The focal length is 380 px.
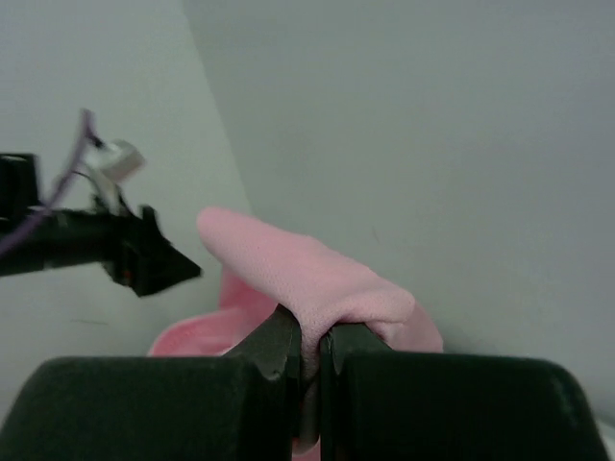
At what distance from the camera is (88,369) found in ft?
0.11

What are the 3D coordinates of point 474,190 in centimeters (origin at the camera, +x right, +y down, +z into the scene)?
(22.5, -5.9, 52.3)

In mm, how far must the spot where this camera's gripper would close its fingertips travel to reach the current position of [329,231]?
646

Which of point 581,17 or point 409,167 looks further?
point 409,167

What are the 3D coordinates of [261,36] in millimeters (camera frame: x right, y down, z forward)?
(-85, -333, 637)

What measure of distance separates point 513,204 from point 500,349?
0.29 m

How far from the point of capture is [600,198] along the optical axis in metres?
0.42

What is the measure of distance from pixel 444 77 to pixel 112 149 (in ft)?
1.30

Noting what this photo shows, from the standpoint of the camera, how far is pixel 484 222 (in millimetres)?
538

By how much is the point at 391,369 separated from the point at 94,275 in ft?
2.62

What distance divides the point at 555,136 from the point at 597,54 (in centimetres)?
8.7

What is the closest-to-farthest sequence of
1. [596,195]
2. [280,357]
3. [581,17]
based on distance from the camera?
1. [280,357]
2. [581,17]
3. [596,195]

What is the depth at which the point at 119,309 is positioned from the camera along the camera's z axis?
2.491 feet

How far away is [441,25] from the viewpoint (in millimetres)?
445

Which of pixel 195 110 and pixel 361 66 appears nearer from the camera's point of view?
pixel 361 66

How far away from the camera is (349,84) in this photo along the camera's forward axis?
0.57 m

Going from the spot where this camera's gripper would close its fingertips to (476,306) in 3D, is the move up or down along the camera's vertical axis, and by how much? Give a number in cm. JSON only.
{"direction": "down", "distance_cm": 10.0}

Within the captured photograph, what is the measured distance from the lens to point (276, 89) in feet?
2.23

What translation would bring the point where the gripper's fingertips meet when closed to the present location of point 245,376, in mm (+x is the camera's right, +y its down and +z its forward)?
(-5, -9, -110)

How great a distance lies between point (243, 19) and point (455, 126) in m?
0.41

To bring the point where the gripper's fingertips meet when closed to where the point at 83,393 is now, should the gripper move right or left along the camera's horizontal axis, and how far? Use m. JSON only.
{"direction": "left", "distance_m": 0.018}

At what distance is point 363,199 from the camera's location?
2.223ft

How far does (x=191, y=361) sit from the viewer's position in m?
0.03

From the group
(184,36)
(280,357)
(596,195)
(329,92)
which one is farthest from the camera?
(184,36)

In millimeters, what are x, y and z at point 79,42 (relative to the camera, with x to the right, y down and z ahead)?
(-377, -308, 604)

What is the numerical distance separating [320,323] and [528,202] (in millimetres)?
473

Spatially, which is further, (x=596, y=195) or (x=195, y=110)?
(x=195, y=110)
